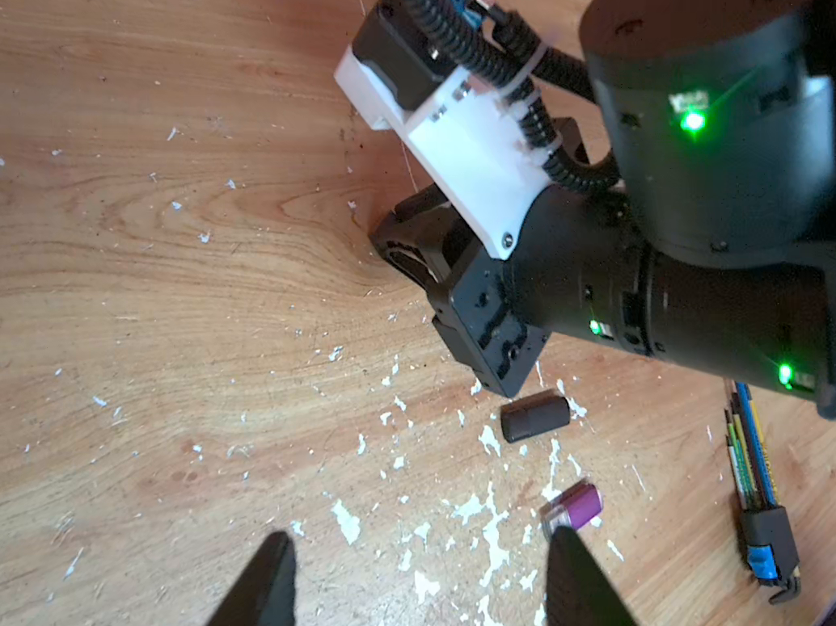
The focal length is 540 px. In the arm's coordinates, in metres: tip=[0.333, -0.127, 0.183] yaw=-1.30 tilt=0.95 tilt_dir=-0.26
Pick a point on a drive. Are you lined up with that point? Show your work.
Drive: pixel (578, 508)
Where the gripper would land, going straight down: (191, 485)
Error right in the image ≈ 0.229 m
Error up in the image ≈ -0.023 m
Image right, in the arm's axes = (cos(yaw), sin(yaw)) = (cos(-1.30), sin(-1.30)) = (0.267, -0.964)
Image up, in the arm's axes = (-sin(yaw), cos(yaw)) = (0.964, 0.267)
Move = error right * image right + error up * image up = 0.229 * (0.267, -0.964) + (-0.023) * (0.964, 0.267) = (0.039, -0.227) m
Target = tip + move = (0.333, -0.127) + (0.039, -0.227) = (0.372, -0.354) m
Distance to move = sqrt(0.039^2 + (-0.227)^2) = 0.230 m
Lined up (within 0.02 m)? 0.230 >= 0.02, so no
